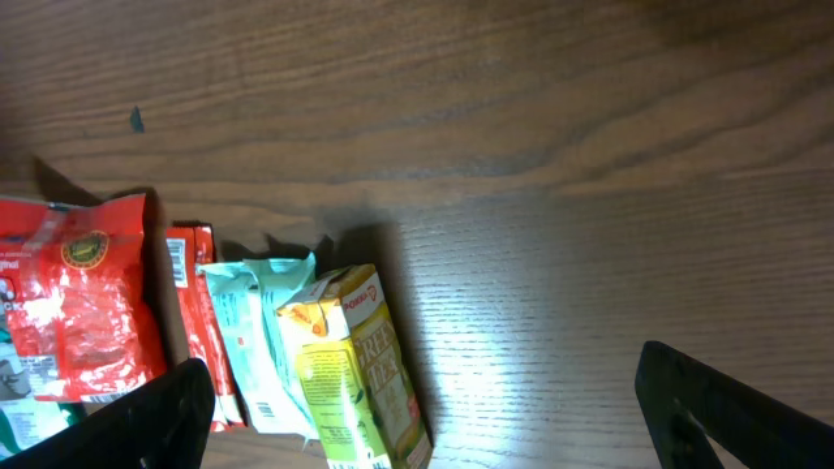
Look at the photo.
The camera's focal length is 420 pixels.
<question>With 0.064 m more along my pointing direction, would I still be short of the package near (348, 358)?</question>
<answer>Yes</answer>
<question>Does the end effector need a leftward or rightward shift to align with the pale green packet near (253, 285)?</question>
<answer>Left</answer>
<question>From the tips of the fingers, how far forward along the approach axis is the pale green packet near (253, 285)?</question>
<answer>About 0.144 m</answer>
<question>Please say distance from gripper finger tip until the red snack packet near (82, 325).</question>
<answer>About 0.288 m</answer>
<question>State the lateral offset of the package near (348, 358) with respect to the gripper tips.</question>
<answer>Left by 0.033 m</answer>
